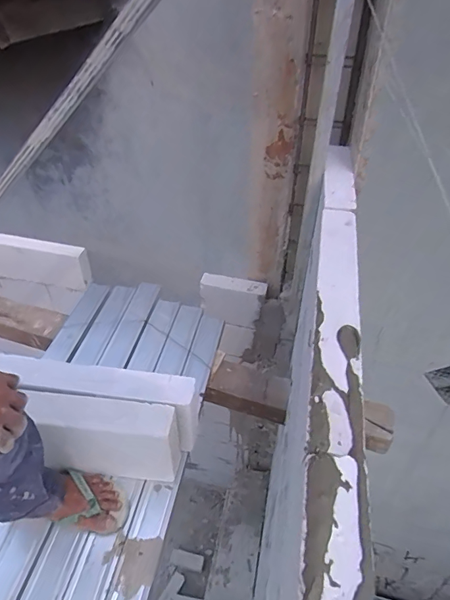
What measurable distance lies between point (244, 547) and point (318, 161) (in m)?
1.79

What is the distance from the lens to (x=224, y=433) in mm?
2237

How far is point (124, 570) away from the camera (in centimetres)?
81.2

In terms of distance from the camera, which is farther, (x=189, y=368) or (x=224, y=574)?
(x=224, y=574)

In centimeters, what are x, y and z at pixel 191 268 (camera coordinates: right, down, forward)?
(-17.1, -16.5, 217.8)

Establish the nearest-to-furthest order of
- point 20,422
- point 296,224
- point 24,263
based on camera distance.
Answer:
point 20,422
point 296,224
point 24,263

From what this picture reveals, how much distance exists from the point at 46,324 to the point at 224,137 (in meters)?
0.94

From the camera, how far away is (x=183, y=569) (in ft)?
7.64

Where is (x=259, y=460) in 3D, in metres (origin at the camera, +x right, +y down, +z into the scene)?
(0.184, 0.849, 2.230)

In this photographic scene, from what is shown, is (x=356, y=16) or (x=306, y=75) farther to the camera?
(x=306, y=75)

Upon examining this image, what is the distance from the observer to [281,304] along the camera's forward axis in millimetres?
1521

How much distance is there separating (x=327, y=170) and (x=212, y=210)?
36.10 inches

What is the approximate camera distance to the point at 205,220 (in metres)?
1.97

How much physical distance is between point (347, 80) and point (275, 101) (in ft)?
0.75

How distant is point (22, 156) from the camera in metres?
1.14

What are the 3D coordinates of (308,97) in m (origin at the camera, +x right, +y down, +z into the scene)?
(0.217, -0.522, 1.084)

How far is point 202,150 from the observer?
5.855 ft

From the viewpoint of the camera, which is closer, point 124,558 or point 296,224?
point 124,558

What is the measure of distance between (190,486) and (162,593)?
1.859 feet

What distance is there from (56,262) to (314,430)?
1.54m

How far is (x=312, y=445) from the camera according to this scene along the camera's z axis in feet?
1.69

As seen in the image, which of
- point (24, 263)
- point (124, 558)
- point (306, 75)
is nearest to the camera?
point (124, 558)

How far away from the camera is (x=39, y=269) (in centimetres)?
183.7
